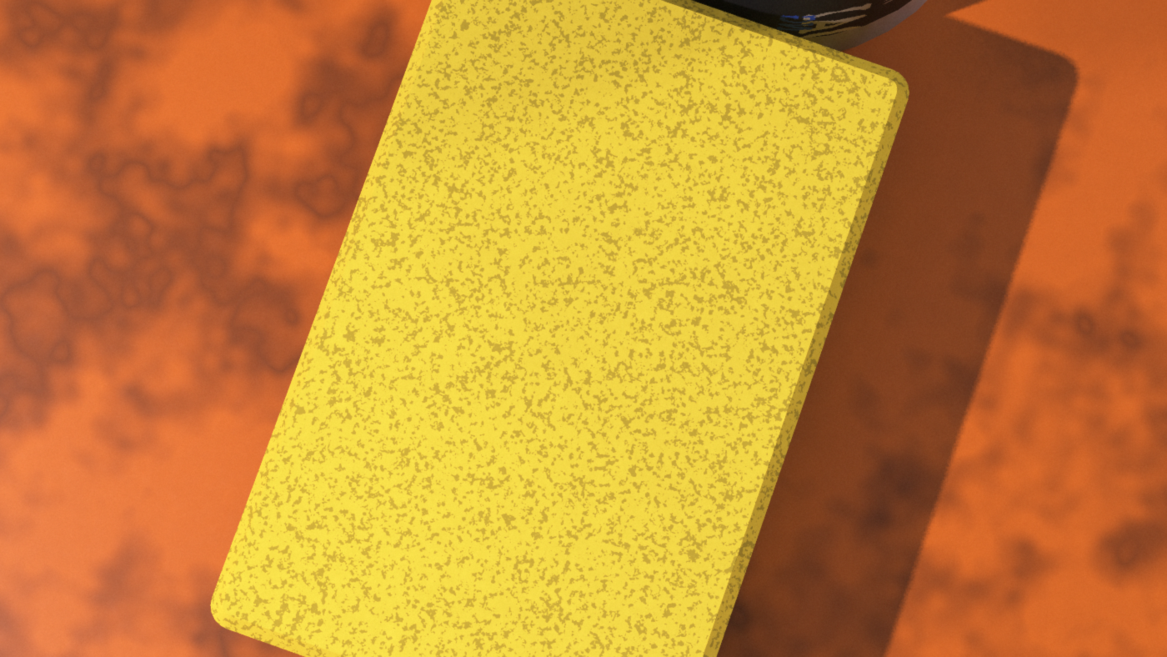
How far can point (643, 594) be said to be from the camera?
0.429 meters

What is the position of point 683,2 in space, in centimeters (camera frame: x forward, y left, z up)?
(44.2, -1.5, 4.9)

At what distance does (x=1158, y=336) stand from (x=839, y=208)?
69 millimetres

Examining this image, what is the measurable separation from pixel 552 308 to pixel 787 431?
0.039 meters

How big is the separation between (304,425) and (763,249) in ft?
0.239

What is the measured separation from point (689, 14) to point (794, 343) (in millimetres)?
52

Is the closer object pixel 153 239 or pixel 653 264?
pixel 653 264

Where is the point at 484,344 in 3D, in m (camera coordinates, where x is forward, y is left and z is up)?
(0.434, 0.015, -0.002)

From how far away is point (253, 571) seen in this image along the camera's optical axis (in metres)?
0.430

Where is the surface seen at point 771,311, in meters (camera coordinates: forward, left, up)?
(0.435, -0.028, 0.003)

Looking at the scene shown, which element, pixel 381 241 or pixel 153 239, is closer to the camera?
pixel 381 241

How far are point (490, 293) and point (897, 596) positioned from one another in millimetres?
87

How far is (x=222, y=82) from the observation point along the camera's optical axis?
0.479 meters

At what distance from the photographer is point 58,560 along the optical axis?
0.469 meters

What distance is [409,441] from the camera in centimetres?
43.2

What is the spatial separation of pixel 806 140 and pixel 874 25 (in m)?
0.040

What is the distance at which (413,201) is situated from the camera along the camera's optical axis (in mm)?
437

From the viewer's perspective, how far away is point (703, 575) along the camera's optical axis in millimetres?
430

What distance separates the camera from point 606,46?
1.444 ft

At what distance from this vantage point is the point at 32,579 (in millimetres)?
468
